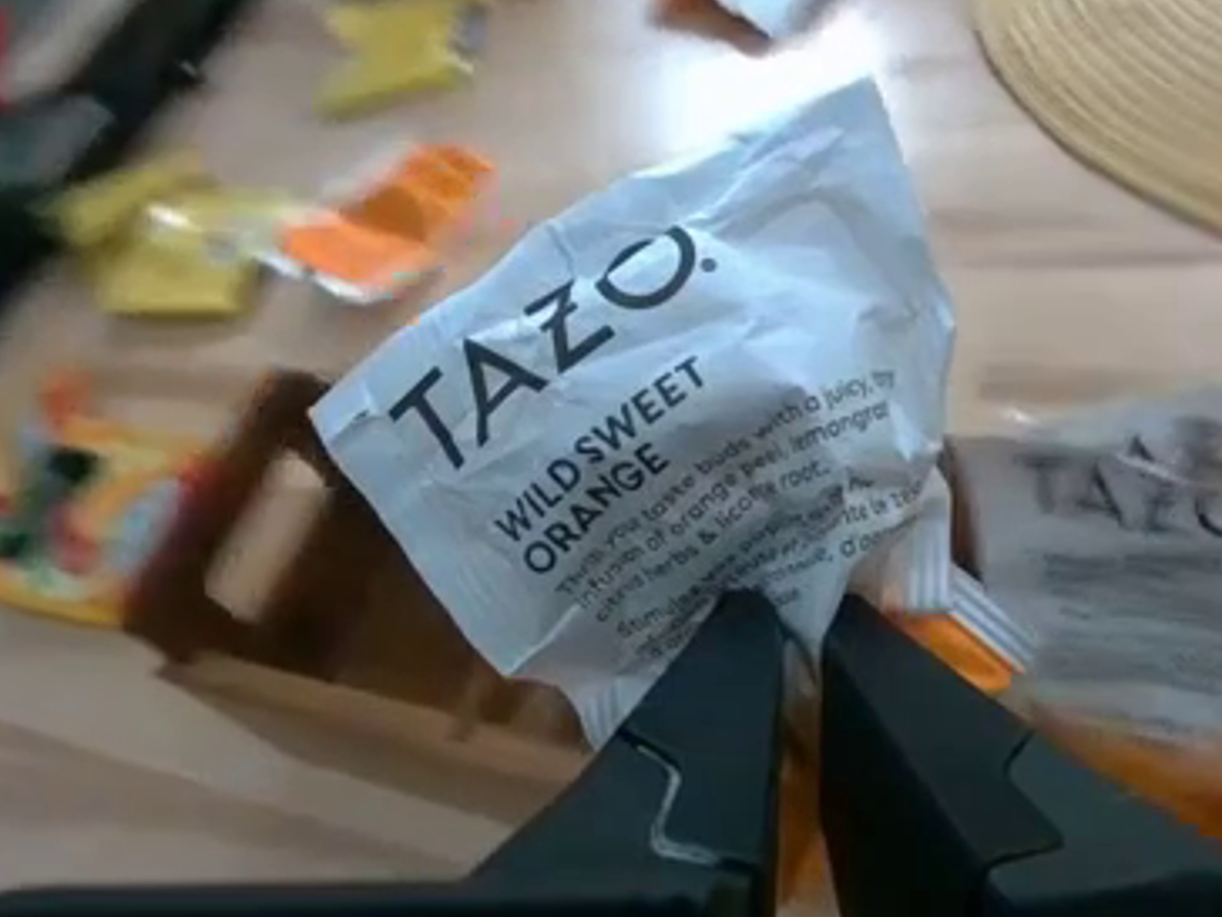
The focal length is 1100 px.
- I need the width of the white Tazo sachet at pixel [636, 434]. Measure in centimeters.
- 4 cm.
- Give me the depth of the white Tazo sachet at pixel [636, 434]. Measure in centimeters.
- 10 cm.
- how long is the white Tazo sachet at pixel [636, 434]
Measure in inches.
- 2 in.
